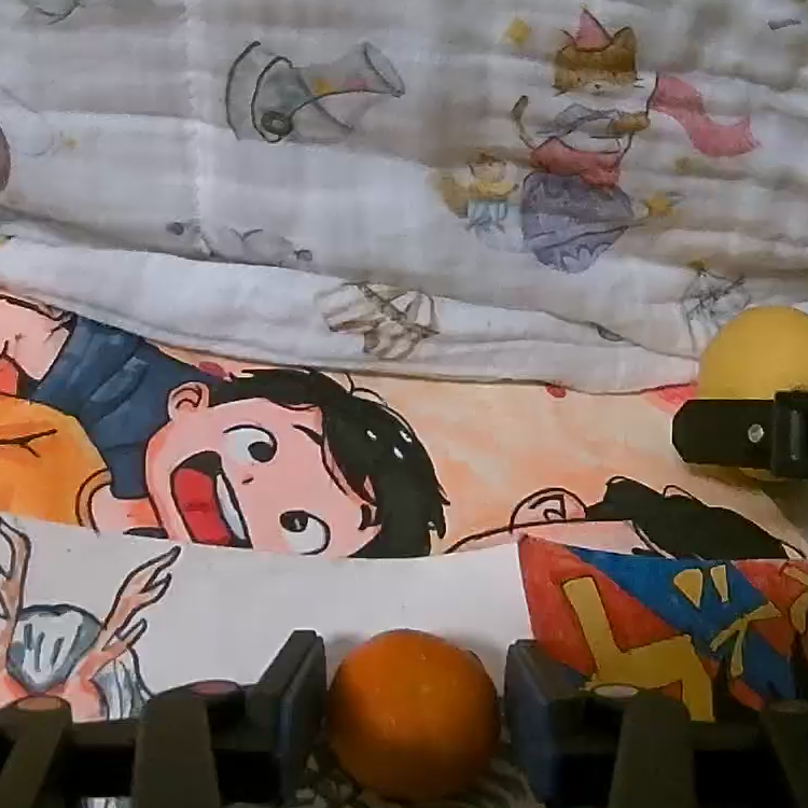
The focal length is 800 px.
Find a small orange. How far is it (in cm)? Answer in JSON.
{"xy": [409, 701], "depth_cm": 13.6}
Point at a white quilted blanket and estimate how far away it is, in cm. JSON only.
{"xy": [416, 44], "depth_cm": 18.6}
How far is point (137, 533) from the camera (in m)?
0.186
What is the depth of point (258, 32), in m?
0.178
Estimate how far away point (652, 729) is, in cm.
9.2
